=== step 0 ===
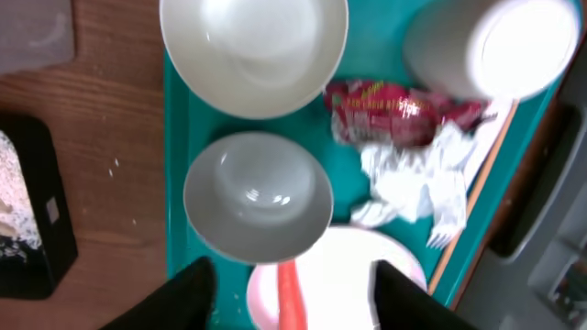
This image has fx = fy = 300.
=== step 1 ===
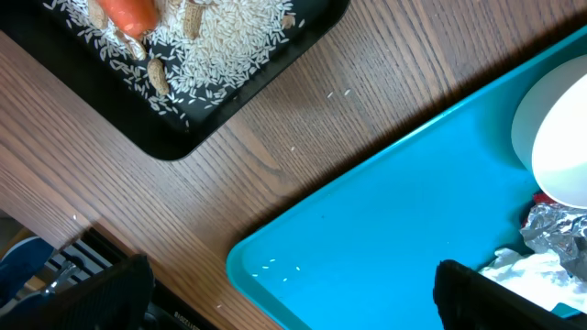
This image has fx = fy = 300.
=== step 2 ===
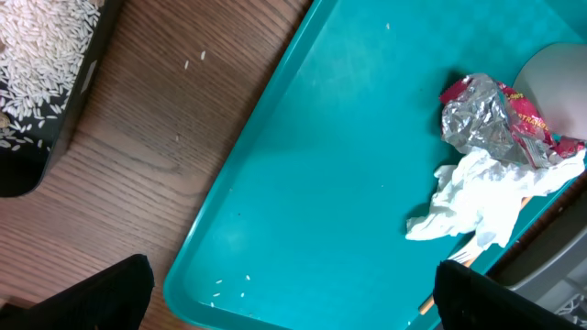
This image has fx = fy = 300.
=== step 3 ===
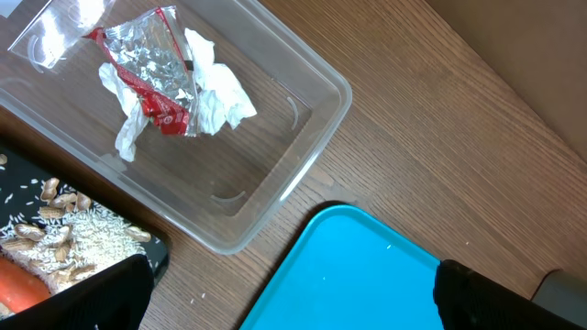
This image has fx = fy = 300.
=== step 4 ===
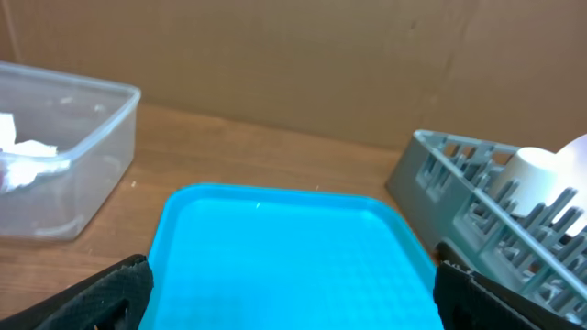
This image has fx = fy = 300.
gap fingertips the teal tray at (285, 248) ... 0.24 m
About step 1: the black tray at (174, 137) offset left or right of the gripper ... left by 0.10 m
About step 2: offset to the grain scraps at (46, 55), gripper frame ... left by 0.16 m, up by 0.05 m, forward by 0.13 m
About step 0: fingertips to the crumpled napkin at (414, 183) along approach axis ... 0.14 m
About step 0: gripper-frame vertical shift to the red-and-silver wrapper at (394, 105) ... up by 0.02 m
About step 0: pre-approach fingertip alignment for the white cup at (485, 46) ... right by 0.10 m, up by 0.06 m
